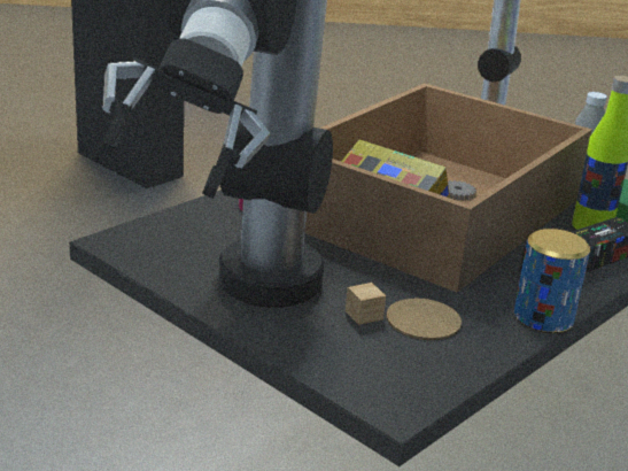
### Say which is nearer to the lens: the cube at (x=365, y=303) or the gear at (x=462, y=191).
The cube is closer.

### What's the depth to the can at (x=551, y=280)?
About 4 ft.

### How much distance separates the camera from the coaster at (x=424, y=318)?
It's roughly 4 ft from the lens.

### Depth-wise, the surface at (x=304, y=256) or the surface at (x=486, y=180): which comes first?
That's the surface at (x=304, y=256).

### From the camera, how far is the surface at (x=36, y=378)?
Maybe 7 ft.

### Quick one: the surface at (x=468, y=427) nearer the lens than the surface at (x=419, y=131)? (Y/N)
N

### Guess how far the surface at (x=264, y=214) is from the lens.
Roughly 4 ft from the viewpoint.

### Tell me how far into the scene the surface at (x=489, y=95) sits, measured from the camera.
That's 6 ft.

